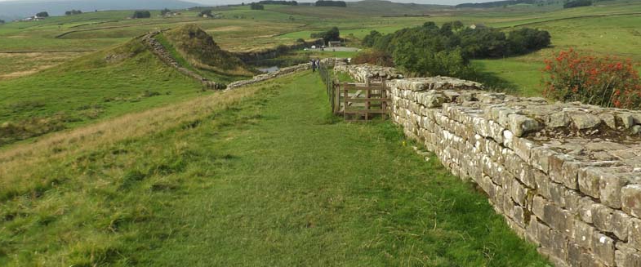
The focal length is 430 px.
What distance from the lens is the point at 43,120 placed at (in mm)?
28662

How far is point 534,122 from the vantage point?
7.40 metres

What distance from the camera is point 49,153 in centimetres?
1757

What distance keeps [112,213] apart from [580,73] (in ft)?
57.7

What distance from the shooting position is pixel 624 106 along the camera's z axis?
15084mm

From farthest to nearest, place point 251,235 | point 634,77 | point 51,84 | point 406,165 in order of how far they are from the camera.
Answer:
point 51,84 > point 634,77 > point 406,165 > point 251,235

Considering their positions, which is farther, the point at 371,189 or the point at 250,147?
the point at 250,147

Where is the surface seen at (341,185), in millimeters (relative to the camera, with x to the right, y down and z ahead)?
(483, 1187, 9778)

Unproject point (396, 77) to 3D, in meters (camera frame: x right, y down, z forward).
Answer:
(4.14, -3.07, 23.42)

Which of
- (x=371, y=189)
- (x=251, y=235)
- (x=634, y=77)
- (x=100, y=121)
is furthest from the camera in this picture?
(x=100, y=121)

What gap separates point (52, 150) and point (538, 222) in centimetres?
1861

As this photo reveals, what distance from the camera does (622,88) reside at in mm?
16768

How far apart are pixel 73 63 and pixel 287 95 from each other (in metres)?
36.5

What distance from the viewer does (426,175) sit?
10821mm

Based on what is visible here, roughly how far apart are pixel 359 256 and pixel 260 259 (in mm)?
1539

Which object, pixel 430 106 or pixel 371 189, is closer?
pixel 371 189

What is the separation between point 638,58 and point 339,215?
62787 millimetres

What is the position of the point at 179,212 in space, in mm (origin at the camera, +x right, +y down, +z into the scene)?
(-2764, 1550, 8420)

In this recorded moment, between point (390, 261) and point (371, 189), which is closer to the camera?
point (390, 261)

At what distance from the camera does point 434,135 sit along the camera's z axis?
40.2 feet

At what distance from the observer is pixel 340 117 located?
60.2 ft

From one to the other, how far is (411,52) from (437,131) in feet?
95.7

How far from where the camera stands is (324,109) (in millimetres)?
19976
